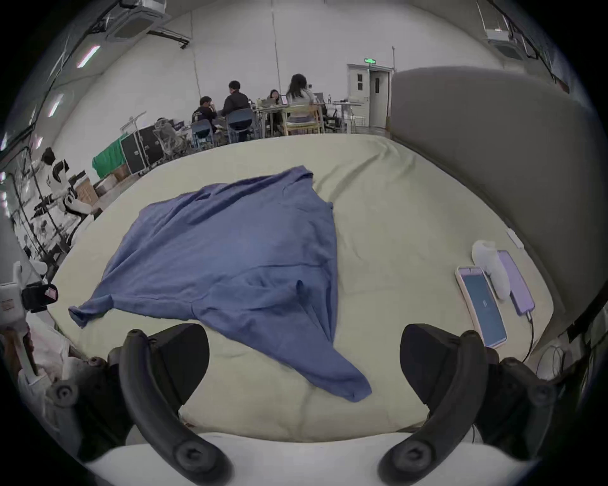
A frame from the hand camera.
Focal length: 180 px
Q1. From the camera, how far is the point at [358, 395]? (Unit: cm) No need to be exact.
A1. 14 centimetres

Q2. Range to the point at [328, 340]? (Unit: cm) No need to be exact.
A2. 19 centimetres

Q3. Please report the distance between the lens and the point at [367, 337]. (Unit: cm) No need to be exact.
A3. 20 centimetres

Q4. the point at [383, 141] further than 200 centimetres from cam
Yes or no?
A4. no

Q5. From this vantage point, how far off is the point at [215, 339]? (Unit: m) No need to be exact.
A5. 0.20 metres

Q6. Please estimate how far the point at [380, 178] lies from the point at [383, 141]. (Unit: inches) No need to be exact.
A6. 27 inches

